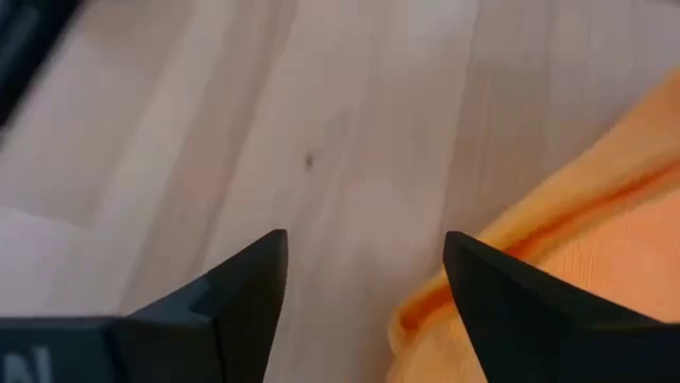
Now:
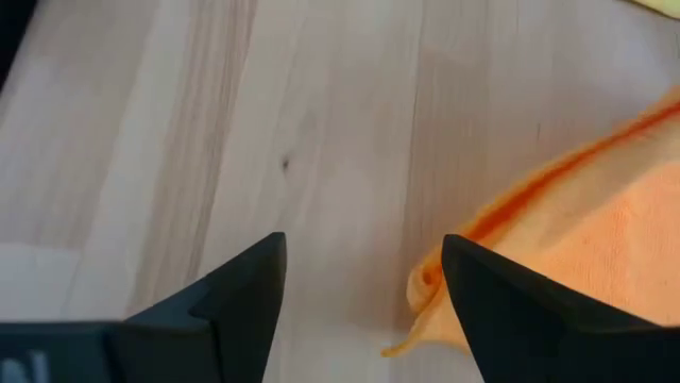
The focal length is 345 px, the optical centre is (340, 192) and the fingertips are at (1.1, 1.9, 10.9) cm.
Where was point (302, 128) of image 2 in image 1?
[330, 126]
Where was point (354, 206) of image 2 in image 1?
[380, 213]
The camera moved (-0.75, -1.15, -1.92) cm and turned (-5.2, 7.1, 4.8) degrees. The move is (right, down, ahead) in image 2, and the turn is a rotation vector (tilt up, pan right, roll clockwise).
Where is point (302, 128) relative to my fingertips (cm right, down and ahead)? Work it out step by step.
In image 1: (330, 126)
Lens distortion: small
Corrected for the turn = (330, 126) rotated by (5.2, -7.1, -4.8) degrees = (279, 95)
Parallax in y = 95 - 128 = -33 px
Pixels from centre = 95 - 192 = -97 px
Depth = (focal length · move down - pixels from centre · move ahead) / parallax = (345 · (-1.15) - (-97) · (-1.92)) / (-33) = (-396.75 - 186.24) / (-33) = -582.99 / (-33) = 17.7 cm
Right of the camera = (x - centre x) · depth / focal length = (302 - 340) · 17.7 / 345 = -1.9 cm
Down from the camera = (y - centre y) · depth / focal length = (128 - 192) · 17.7 / 345 = -3.3 cm
Offset = (right, down, depth) - fingertips = (-1.9, -3.3, 17.7) - (1.1, 1.9, 10.9) = (-3.0, -5.2, 6.8) cm
Between the fingers? no
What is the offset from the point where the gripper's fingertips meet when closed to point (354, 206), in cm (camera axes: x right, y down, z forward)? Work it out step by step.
In image 1: (380, 213)
Lens distortion: small
Corrected for the turn = (380, 213) rotated by (5.2, -7.1, -4.8) degrees = (337, 180)
Parallax in y = 180 - 206 = -26 px
Pixels from centre = 180 - 192 = -12 px
Depth = (focal length · move down - pixels from centre · move ahead) / parallax = (345 · (-1.15) - (-12) · (-1.92)) / (-26) = (-396.75 - 23.04) / (-26) = -419.79 / (-26) = 16.1 cm
Right of the camera = (x - centre x) · depth / focal length = (354 - 340) · 16.1 / 345 = 0.7 cm
Down from the camera = (y - centre y) · depth / focal length = (206 - 192) · 16.1 / 345 = 0.7 cm
Offset = (right, down, depth) - fingertips = (0.7, 0.7, 16.1) - (1.1, 1.9, 10.9) = (-0.4, -1.2, 5.2) cm
Between the fingers? no
